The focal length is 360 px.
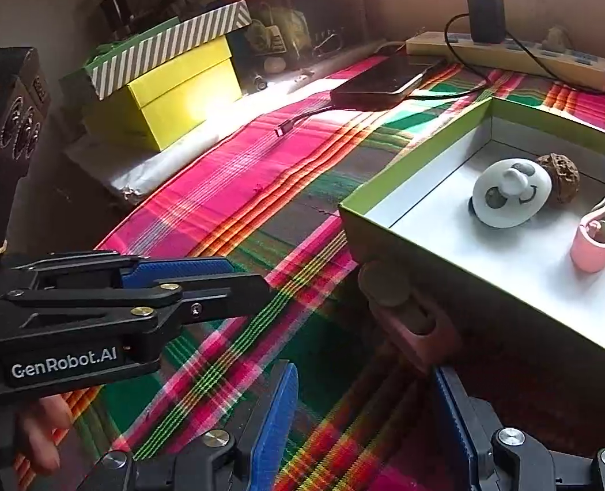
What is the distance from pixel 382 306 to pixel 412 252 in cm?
2.3

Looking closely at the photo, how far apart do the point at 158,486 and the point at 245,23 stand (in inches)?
19.17

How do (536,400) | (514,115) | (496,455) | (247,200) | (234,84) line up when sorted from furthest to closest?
(234,84)
(247,200)
(514,115)
(536,400)
(496,455)

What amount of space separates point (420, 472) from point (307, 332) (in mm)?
78

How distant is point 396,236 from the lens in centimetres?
12.9

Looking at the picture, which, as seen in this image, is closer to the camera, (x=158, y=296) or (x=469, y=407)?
(x=469, y=407)

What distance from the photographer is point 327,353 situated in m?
0.144

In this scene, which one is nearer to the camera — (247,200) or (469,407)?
(469,407)

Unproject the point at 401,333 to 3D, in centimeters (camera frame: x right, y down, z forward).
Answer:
(3.5, 3.1, 11.8)

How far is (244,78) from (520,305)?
0.505m

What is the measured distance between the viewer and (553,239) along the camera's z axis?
0.474 feet

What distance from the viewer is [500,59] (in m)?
0.322

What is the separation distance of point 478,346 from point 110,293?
5.43 inches

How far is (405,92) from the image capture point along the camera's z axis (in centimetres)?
29.4

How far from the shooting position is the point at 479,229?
164 millimetres

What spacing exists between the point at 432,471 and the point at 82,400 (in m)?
0.191

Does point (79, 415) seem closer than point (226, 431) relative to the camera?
No

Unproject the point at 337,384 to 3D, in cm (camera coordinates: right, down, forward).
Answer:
(1.3, 5.5, 13.3)

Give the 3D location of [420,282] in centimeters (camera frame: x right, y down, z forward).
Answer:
(4.6, 1.4, 13.3)

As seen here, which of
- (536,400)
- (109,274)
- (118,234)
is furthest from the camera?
(118,234)

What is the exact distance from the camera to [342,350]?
0.470 ft

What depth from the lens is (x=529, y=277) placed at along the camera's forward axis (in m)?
0.135

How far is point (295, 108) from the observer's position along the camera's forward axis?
351 mm
